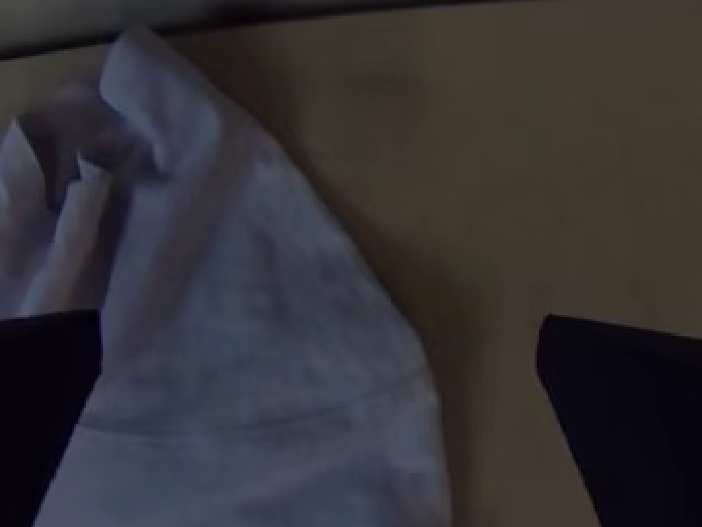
**Give the depth of the spot at (425, 252) relative to the camera.**
Seen from the camera, the spot at (425, 252) lies at a depth of 28.0 cm.

**What's the straight distance from the spot at (602, 151) over to the spot at (425, 252)?**
The spot at (602, 151) and the spot at (425, 252) sit about 8.7 cm from each other.

**camera to the spot at (556, 373) distance pls**
The estimated depth of the spot at (556, 373) from the camera is 10.5 cm.

**Which is closer: the spot at (676, 406), the spot at (602, 151)?**
Of the two, the spot at (676, 406) and the spot at (602, 151), the one nearest the camera is the spot at (676, 406).

**Guess how far the spot at (112, 243) is from the lens.**
Along the camera's viewing axis, the spot at (112, 243) is 27.5 cm out.

**If I'm looking through this camera, how far away is the spot at (272, 276)?**
From the lens, the spot at (272, 276) is about 27.9 cm away.

**What's the distance between the spot at (676, 406) and the spot at (272, 276)?**
The estimated distance from the spot at (272, 276) to the spot at (676, 406) is 21.6 cm.

